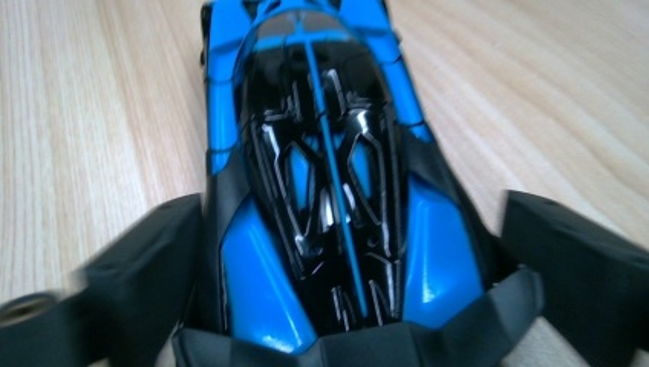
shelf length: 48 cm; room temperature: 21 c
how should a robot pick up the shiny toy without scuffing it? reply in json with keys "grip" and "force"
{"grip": "hold it by both sides of the body", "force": "gentle"}

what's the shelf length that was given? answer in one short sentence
the shelf length is 48 cm.

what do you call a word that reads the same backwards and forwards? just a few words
a palindrome

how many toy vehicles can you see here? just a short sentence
there is one toy vehicle.

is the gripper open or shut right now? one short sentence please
the gripper is open, with its two fingers spread apart.

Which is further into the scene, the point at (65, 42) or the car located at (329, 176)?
the point at (65, 42)

